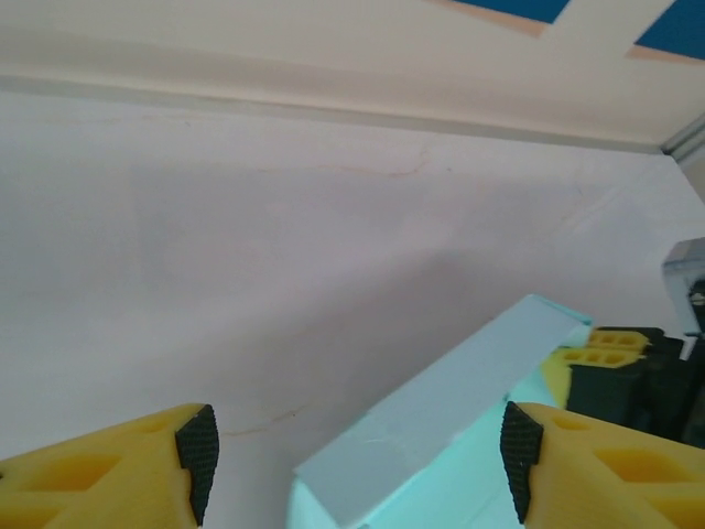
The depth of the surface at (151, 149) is 36.5 cm.
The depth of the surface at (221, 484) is 26.5 cm.
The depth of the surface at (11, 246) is 29.1 cm.
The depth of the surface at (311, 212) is 38.8 cm.
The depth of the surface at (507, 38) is 45.2 cm.
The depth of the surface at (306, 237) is 37.3 cm.
